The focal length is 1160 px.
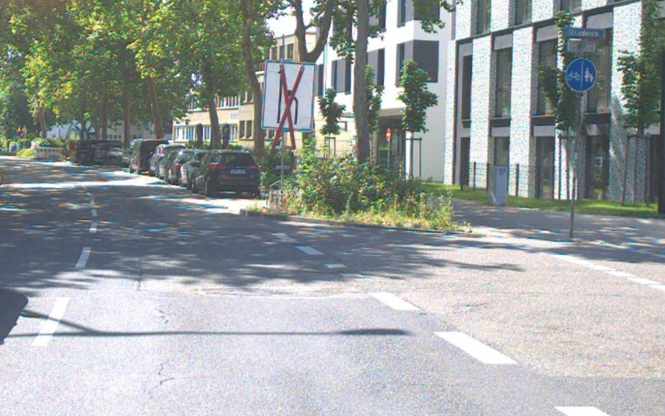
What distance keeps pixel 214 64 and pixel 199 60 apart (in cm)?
249

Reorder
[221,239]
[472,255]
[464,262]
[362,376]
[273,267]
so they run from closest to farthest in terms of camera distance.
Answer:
[362,376] → [273,267] → [464,262] → [472,255] → [221,239]

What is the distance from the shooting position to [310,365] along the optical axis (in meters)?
8.58

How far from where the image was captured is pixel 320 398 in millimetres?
7413

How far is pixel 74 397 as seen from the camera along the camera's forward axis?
7187 millimetres

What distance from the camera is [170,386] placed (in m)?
7.67

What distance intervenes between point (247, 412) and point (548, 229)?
17.5 metres

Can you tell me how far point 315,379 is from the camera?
314 inches

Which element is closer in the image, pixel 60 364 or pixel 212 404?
pixel 212 404

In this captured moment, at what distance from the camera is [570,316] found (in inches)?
449

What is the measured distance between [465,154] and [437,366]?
45.7 metres

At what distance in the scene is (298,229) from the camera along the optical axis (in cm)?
2276

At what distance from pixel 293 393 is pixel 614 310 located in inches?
220

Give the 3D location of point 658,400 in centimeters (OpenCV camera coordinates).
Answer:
(205, 115, 760)

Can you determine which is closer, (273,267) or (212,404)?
(212,404)

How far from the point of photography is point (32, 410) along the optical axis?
6.76 meters

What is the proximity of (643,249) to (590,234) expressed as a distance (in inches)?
140

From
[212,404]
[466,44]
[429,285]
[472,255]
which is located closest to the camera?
[212,404]

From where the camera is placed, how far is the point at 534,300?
42.0 feet

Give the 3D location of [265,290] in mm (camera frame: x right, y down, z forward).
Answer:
(-771, 903, 13257)

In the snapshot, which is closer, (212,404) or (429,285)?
(212,404)

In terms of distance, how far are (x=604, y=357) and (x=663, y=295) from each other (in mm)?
4817

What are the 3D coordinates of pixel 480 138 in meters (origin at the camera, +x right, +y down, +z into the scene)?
(6.43, -2.90, 51.27)
